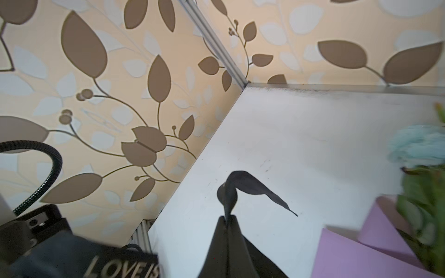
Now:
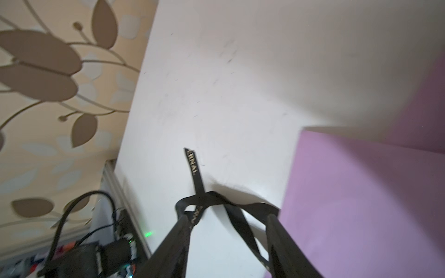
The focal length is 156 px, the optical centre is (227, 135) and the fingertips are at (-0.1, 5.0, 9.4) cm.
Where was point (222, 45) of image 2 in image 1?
[262, 160]
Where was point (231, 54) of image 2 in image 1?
[268, 167]
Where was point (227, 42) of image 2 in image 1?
[266, 160]
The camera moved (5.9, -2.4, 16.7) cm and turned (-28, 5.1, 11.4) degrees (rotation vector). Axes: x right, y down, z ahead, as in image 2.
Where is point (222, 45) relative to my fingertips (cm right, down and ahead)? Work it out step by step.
Match in image 1: (262, 160)
Lens distortion: small, but non-square pixels can throw off triangulation
Depth by eye ≈ 26.8 cm
Right of the camera ≈ -0.9 cm
Down from the camera ≈ -14.4 cm
Offset = (right, down, depth) - fingertips = (-0.9, -14.4, 26.8) - (-0.1, 5.0, 9.4) = (-0.8, -19.4, 17.4) cm
Would closing now pinch that exact spot? no
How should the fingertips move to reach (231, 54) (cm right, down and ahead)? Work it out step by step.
Match in image 1: (268, 167)
Lens distortion: small, but non-square pixels can throw off triangulation
Depth by eye ≈ 25.5 cm
Right of the camera ≈ 0.6 cm
Down from the camera ≈ -12.3 cm
Offset = (right, down, depth) - fingertips = (0.6, -12.3, 25.5) - (-0.1, 5.0, 9.4) = (0.7, -17.3, 16.1) cm
Would closing now pinch that exact spot? no
